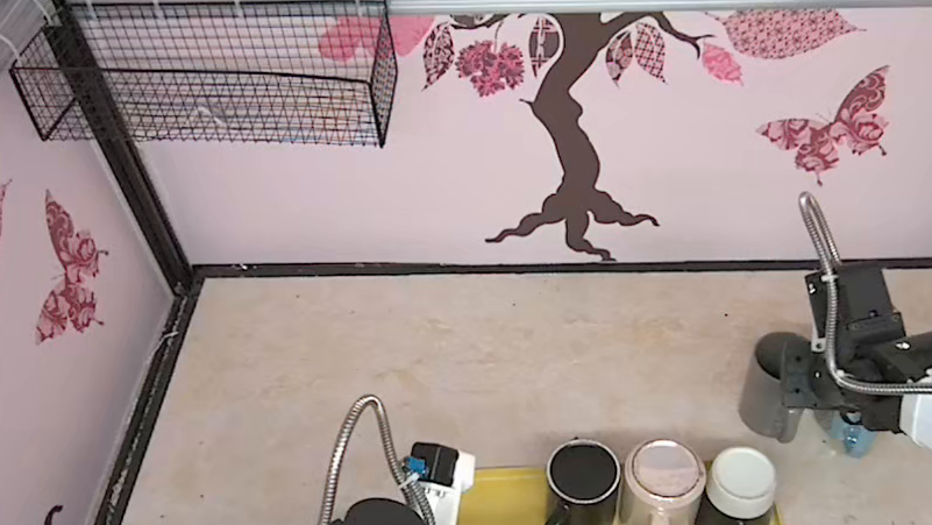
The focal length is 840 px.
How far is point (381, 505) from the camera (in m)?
0.584
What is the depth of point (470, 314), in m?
1.189
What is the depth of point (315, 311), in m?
1.189
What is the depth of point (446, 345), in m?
1.149
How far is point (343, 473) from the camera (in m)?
0.539
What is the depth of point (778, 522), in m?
0.966
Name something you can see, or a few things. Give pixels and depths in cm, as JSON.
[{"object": "pink beige mug", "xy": [664, 486], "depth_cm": 85.4}, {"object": "black white mug", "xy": [734, 516], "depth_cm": 90.1}]
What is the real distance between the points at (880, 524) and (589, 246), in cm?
55.3
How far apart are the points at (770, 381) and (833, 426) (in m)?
0.129
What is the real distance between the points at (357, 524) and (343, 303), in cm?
68.9
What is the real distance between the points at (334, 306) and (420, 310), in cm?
12.2
